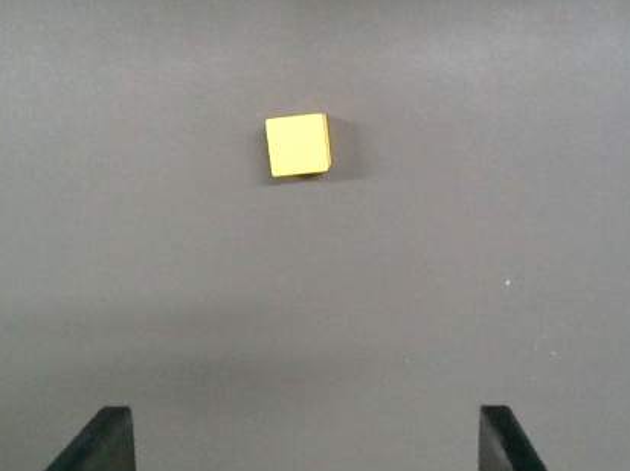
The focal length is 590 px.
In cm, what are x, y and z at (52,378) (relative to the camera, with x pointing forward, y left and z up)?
(62.3, 27.2, -14.9)

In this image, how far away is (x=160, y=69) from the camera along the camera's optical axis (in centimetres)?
55.5

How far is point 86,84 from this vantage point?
563mm

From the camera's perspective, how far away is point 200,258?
1.923ft

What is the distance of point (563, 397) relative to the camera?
1.917ft

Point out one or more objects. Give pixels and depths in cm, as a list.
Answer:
- block [296,147]: 50.9 cm

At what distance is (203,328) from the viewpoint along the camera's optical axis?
599 mm

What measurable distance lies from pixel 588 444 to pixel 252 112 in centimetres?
47.0

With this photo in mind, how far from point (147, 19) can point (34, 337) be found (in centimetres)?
34.1

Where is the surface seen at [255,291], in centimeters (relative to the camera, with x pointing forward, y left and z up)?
(58.8, 5.8, -5.5)

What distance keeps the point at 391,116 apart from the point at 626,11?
9.08 inches

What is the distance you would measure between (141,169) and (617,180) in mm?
453

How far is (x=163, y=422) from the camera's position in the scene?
622mm

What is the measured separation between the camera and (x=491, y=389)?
588 mm

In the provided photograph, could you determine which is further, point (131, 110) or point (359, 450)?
point (359, 450)

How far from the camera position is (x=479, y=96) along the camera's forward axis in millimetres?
538

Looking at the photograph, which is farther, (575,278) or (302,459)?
(302,459)
